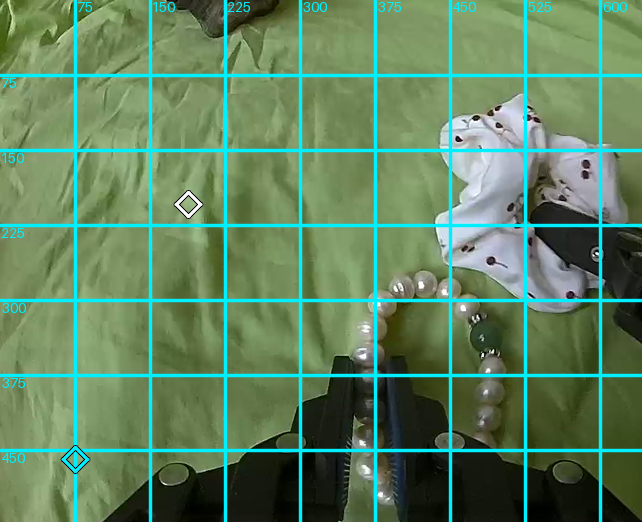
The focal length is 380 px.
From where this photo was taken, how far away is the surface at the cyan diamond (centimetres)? 10.1
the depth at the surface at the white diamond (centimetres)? 15.1
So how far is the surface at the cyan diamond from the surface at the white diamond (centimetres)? 11.0
